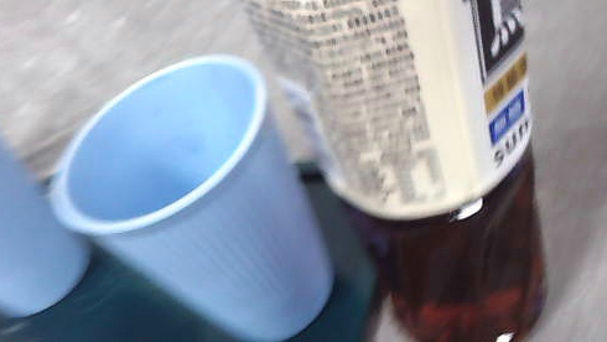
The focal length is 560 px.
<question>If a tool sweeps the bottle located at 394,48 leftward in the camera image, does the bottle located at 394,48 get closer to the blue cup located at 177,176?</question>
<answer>Yes.</answer>
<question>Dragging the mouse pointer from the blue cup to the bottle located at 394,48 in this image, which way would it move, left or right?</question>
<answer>Right.</answer>
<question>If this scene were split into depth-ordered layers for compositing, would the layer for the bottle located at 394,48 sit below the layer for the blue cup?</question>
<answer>No.</answer>
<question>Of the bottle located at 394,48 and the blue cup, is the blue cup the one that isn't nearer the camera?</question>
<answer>Yes.</answer>
